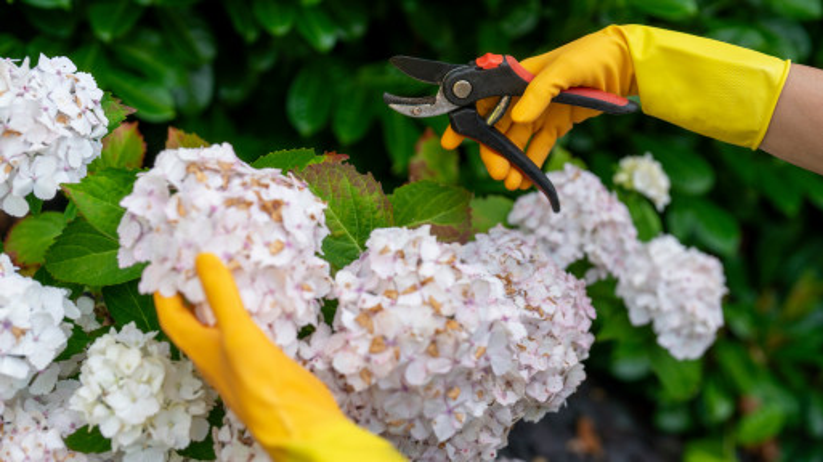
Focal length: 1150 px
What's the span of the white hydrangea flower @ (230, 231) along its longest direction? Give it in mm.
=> 143 millimetres
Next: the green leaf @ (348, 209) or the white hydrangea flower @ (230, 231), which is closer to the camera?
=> the white hydrangea flower
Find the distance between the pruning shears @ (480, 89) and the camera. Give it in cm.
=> 92.7 centimetres
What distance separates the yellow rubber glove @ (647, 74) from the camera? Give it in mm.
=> 996 millimetres
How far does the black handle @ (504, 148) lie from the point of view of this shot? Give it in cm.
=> 93.5 centimetres
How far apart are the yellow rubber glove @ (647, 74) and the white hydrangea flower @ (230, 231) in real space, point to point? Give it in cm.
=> 43.4 centimetres
